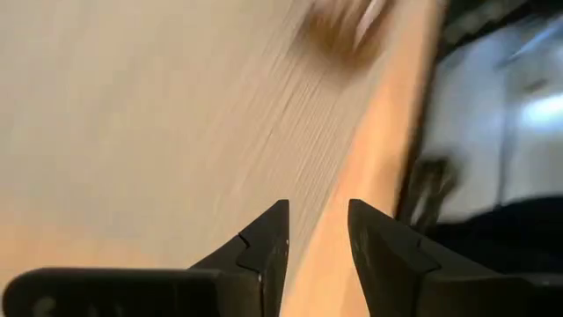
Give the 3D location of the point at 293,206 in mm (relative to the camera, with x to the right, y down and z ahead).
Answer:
(10, 48, 303)

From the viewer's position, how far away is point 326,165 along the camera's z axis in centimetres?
32.9

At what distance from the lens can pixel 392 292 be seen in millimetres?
68

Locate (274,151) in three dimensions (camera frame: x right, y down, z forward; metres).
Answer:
(-0.010, -0.011, 0.301)

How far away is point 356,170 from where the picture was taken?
1.144 ft

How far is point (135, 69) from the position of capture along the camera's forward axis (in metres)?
0.251

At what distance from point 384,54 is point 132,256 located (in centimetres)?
39.0

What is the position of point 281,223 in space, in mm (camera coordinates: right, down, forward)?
(-1, 18, 85)

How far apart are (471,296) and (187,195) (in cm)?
24.3

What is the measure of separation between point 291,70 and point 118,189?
0.214 meters

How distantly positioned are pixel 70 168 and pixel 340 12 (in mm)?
346

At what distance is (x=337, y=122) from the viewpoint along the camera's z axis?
0.344 metres

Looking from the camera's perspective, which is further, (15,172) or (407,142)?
(407,142)

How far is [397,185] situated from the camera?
0.376 meters

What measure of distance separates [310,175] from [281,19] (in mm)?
183

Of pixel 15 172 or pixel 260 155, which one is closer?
pixel 15 172

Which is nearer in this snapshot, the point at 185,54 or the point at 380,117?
the point at 185,54

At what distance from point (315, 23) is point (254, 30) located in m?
0.085

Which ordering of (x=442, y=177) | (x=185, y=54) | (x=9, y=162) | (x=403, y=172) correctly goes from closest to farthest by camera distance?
(x=9, y=162), (x=185, y=54), (x=442, y=177), (x=403, y=172)

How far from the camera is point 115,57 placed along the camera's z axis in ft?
0.804

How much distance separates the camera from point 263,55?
31.1 centimetres

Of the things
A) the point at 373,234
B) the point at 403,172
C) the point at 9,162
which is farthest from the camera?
the point at 403,172

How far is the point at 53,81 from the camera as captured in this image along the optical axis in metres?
0.223
